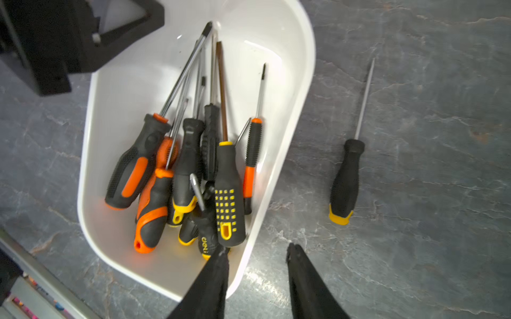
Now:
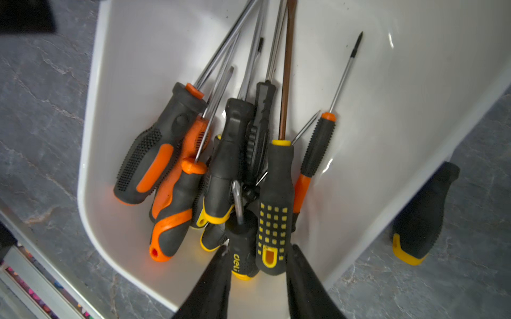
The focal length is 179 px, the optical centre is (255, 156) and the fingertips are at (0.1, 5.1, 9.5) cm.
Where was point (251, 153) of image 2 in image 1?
[206, 156]
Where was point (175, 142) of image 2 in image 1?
[149, 156]
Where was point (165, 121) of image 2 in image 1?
[139, 141]
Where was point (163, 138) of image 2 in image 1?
[139, 153]
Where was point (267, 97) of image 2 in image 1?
[211, 114]
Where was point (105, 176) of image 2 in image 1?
[98, 191]
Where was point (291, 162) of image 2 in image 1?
[234, 157]
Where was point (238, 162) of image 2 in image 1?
[196, 162]
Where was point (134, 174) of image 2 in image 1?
[119, 182]
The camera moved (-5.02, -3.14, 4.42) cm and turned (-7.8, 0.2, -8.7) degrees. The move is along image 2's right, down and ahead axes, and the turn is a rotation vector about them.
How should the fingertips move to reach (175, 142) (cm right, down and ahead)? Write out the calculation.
Match in image 1: (149, 156)
Lens distortion: small
Without the rotation = (149, 156) rotated by (7.8, -0.2, 8.7) degrees = (150, 115)
Shift in y = 115 - 142 = -27 px
Pixels from centre = 115 - 156 = -41 px
Depth = (focal length * move down - pixels from centre * move ahead) / shift = (179 * (-3.14) - (-41) * 4.42) / (-27) = (-562.06 - (-181.22)) / (-27) = -380.84 / (-27) = 14.1 cm
Right of the camera = (x - centre x) * depth / focal length = (175 - 255) * 14.1 / 179 = -6.3 cm
Down from the camera = (y - centre y) * depth / focal length = (142 - 156) * 14.1 / 179 = -1.1 cm
Offset = (right, down, depth) - fingertips = (-6.3, -1.1, 14.1) - (0.1, 5.1, 9.5) = (-6.4, -6.2, 4.6) cm
Between the fingers? no
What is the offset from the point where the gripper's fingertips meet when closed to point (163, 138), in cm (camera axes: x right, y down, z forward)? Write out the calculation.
Match in image 1: (139, 153)
Lens distortion: small
Without the rotation = (139, 153) rotated by (7.8, -0.2, 8.7) degrees = (140, 110)
Shift in y = 110 - 138 = -28 px
Pixels from centre = 110 - 156 = -46 px
Depth = (focal length * move down - pixels from centre * move ahead) / shift = (179 * (-3.14) - (-46) * 4.42) / (-28) = (-562.06 - (-203.32)) / (-28) = -358.74 / (-28) = 12.8 cm
Right of the camera = (x - centre x) * depth / focal length = (163 - 255) * 12.8 / 179 = -6.6 cm
Down from the camera = (y - centre y) * depth / focal length = (138 - 156) * 12.8 / 179 = -1.3 cm
Offset = (right, down, depth) - fingertips = (-6.6, -1.3, 12.8) - (0.1, 5.1, 9.5) = (-6.7, -6.4, 3.3) cm
Between the fingers? no
